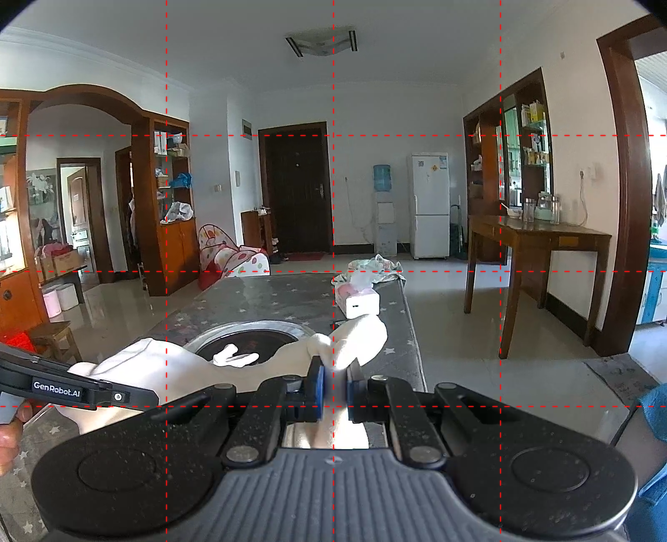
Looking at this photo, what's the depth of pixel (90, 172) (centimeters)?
about 335 centimetres
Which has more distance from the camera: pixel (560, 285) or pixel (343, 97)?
pixel (343, 97)
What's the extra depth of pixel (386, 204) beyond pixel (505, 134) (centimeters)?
about 98 centimetres
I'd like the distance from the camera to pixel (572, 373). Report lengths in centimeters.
about 136 centimetres
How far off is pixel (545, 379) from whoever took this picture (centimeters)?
about 137 centimetres
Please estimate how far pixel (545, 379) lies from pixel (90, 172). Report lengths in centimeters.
about 570 centimetres
